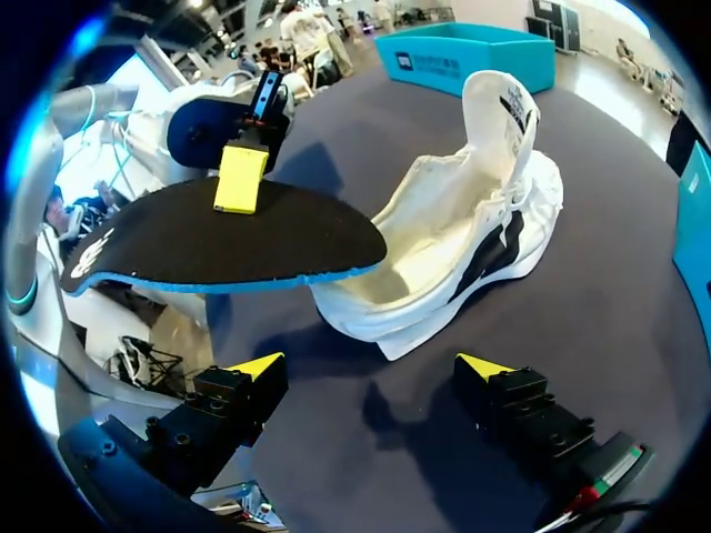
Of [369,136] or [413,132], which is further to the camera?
[369,136]

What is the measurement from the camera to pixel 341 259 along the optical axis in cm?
10.2

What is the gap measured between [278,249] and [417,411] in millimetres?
184

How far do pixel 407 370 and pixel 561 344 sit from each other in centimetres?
15.5

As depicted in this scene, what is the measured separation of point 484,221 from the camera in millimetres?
127

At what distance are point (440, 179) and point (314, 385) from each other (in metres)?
0.231

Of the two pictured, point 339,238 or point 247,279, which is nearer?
point 247,279

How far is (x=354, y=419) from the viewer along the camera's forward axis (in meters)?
0.197

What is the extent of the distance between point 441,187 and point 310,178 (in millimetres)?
284

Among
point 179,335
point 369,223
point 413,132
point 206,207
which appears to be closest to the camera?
point 206,207

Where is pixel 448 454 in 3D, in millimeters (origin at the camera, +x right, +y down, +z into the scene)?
(70, 164, 155)

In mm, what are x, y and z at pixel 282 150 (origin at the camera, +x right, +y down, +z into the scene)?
(-213, -295, 479)

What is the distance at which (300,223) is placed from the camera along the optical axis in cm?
10.7

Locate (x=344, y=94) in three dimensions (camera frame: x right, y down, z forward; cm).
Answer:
(-7.6, -51.6, 53.1)

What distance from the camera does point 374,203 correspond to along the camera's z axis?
0.300 meters

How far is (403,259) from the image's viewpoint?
20.8 centimetres

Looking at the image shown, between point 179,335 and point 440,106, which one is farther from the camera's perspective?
point 179,335

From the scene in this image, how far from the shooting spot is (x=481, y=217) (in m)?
0.122

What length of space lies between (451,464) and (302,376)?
181 mm

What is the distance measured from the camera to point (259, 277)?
3.03 inches

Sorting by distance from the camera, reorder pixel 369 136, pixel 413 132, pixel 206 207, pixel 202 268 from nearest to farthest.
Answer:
pixel 202 268, pixel 206 207, pixel 413 132, pixel 369 136

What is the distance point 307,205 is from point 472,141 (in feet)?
0.420

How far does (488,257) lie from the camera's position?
15.8 cm
